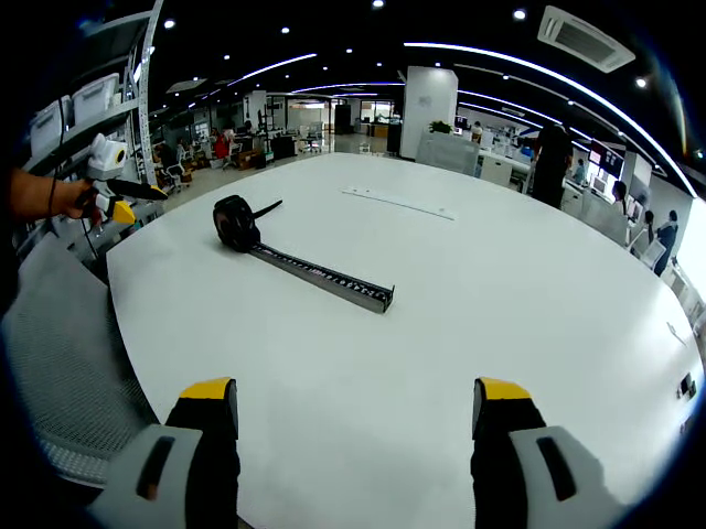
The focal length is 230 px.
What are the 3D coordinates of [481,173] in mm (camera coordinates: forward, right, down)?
(2460, 1588, -1275)

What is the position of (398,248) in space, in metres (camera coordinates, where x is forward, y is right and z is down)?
(0.368, 0.068, -0.040)

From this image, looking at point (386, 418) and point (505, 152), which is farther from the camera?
point (505, 152)

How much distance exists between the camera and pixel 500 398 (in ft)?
0.262

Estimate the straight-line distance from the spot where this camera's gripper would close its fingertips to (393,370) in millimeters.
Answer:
85

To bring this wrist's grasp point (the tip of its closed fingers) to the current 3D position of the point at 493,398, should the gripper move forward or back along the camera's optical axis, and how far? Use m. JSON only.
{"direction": "back", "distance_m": 0.044}

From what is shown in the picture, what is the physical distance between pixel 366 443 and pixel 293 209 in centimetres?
45.7

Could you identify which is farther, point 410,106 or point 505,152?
point 410,106

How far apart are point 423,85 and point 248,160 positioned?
4270 mm

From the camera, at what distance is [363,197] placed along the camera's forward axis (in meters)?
0.554

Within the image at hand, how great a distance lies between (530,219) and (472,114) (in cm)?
663.2

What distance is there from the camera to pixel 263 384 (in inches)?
7.15

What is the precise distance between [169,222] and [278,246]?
40.2 centimetres

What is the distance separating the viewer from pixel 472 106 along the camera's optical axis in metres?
4.659

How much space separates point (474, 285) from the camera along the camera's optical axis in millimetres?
300

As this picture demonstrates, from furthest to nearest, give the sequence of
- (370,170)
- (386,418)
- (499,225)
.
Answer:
(370,170) → (499,225) → (386,418)

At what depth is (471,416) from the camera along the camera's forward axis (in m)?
0.159

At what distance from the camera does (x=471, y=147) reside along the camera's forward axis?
131.6 centimetres

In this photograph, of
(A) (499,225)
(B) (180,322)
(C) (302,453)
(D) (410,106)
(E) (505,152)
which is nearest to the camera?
(C) (302,453)

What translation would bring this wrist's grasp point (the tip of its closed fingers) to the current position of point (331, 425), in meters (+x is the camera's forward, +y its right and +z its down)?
(0.031, -0.024, 0.060)

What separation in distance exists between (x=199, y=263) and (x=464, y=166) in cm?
163.7

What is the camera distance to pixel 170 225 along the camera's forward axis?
0.450 metres

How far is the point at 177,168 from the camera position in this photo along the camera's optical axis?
2.982 metres

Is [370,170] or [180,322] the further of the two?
[370,170]

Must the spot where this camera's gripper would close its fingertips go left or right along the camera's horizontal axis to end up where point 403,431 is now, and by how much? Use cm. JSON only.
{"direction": "right", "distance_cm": 3.3}

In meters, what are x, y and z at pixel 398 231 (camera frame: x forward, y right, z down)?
(0.416, 0.077, -0.076)

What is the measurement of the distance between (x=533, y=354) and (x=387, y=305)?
19.1 cm
